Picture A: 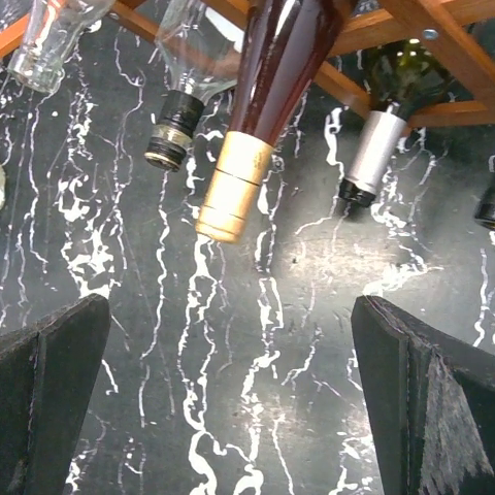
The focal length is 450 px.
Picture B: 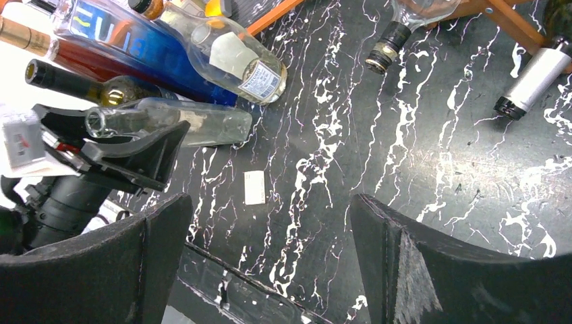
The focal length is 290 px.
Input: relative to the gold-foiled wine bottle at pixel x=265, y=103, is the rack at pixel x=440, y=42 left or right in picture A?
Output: right
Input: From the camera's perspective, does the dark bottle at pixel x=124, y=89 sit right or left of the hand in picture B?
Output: left
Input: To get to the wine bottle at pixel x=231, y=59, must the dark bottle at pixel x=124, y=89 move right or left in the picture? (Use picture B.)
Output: right
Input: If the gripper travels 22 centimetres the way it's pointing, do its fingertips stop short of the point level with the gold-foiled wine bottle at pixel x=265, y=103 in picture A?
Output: no
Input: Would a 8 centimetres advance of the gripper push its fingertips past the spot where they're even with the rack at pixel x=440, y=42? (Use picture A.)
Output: no
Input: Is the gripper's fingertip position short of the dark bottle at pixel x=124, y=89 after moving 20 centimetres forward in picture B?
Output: yes
